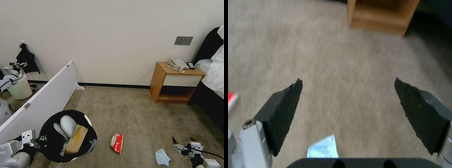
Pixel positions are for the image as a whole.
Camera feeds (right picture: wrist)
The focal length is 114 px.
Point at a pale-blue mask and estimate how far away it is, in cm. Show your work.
Pixel: (323, 147)
Opposite edges: (310, 146), (336, 146)
Span in the image = 336 - 310 = 26 px
True span ≈ 8.2 cm
Distance = focal length * true span / span in the image = 114 * 8.2 / 26 = 36.0 cm
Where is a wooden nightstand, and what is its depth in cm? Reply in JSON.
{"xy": [379, 14], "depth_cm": 78.5}
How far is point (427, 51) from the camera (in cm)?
76.2
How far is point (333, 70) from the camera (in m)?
0.547
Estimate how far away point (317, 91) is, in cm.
47.2
